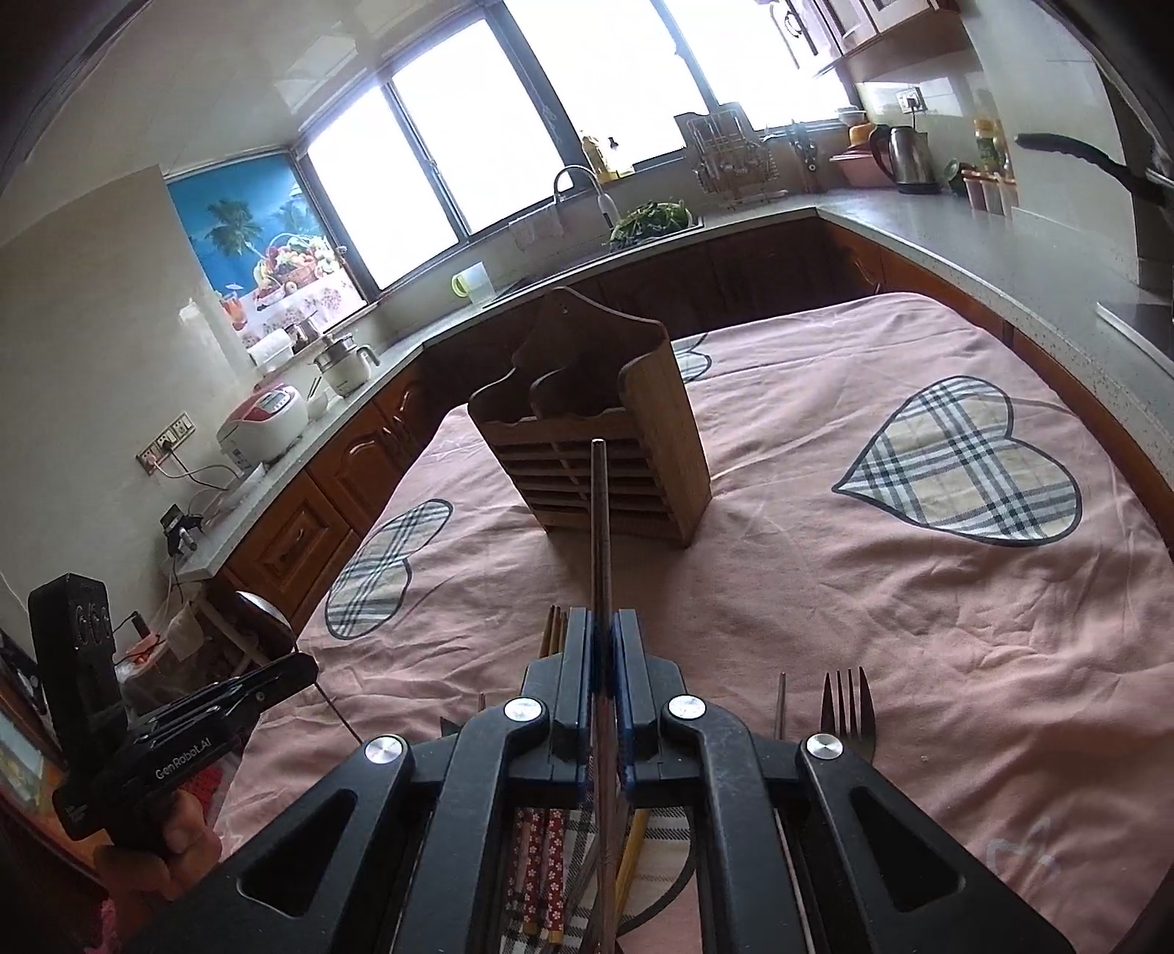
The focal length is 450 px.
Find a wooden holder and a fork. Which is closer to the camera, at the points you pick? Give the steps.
Wooden holder: at (593, 369), depth ≈ 32.2 cm
Fork: at (858, 733), depth ≈ 17.0 cm
Depths: 17.0 < 32.2
Answer: fork
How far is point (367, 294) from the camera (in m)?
2.123
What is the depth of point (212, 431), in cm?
116.9
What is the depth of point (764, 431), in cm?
37.8
